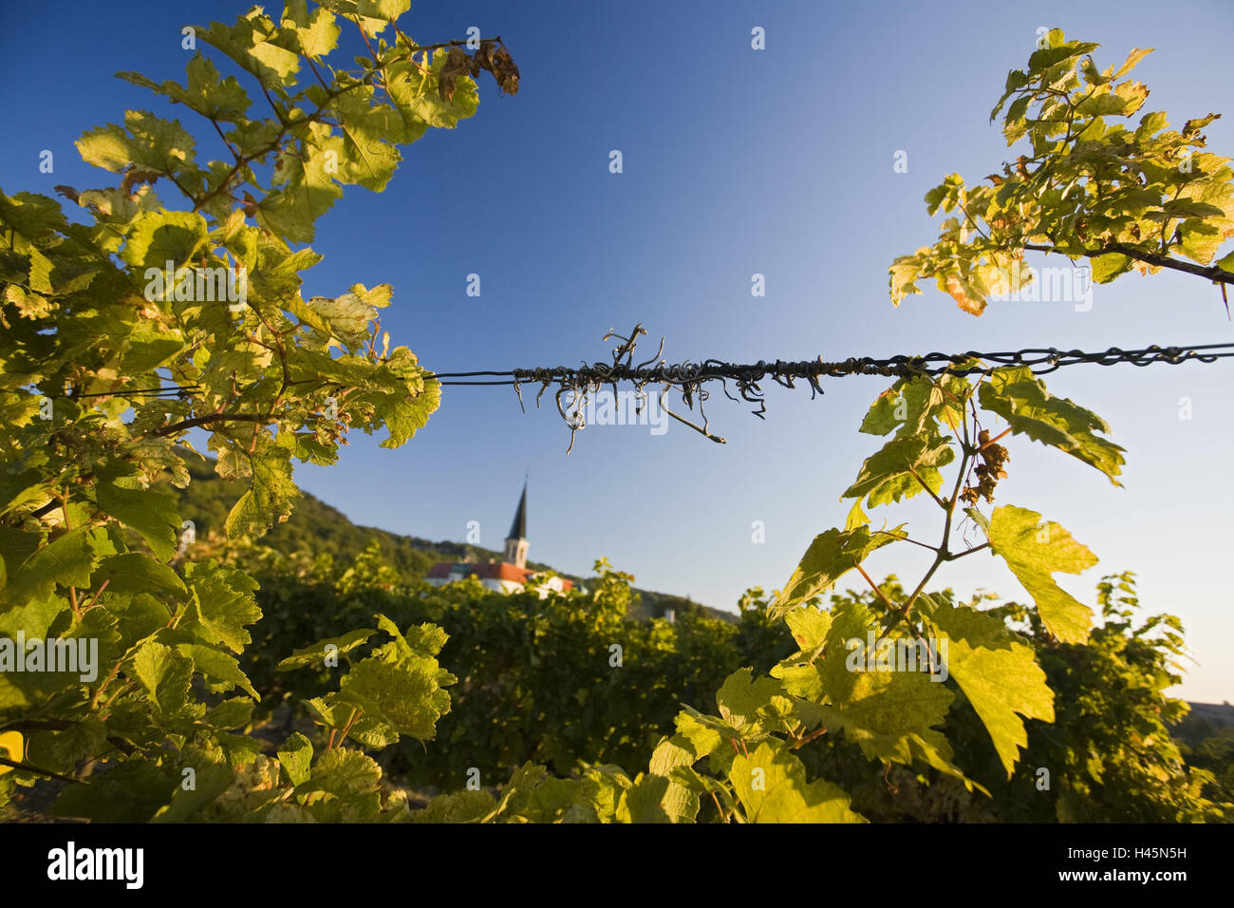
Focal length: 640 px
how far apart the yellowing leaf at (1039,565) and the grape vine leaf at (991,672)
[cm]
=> 8.6 centimeters
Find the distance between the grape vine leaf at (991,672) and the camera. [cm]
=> 46.6 centimeters
